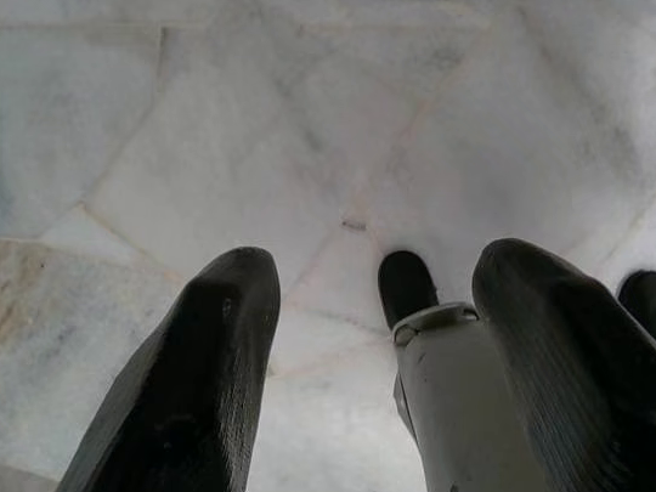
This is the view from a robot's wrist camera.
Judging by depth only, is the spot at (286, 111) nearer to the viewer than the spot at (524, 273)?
Nope.

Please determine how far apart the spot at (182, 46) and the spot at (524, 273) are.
712 mm.

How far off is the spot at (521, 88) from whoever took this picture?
636 mm.

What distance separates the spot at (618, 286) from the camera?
629 mm.

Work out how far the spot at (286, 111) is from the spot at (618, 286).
498 mm.

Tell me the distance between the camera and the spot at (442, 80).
647 mm.

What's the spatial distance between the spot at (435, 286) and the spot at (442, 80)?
274 mm.

